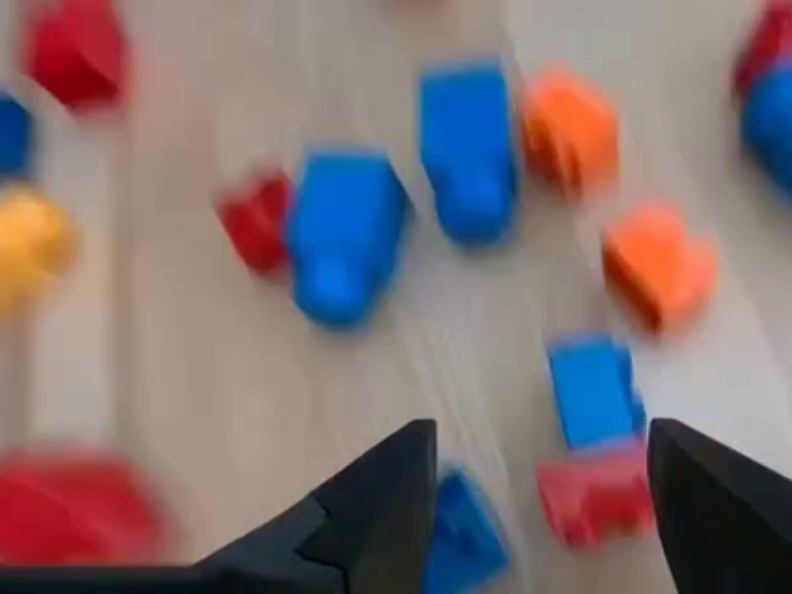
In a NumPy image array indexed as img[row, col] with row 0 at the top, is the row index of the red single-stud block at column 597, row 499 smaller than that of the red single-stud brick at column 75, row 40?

No.

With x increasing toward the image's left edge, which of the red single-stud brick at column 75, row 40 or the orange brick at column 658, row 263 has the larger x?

The red single-stud brick.

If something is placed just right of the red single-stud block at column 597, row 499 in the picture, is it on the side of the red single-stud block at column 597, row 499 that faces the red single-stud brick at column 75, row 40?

No.

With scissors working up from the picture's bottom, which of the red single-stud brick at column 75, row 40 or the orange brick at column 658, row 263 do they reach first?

The orange brick.

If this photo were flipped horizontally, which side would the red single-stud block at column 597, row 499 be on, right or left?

Left.

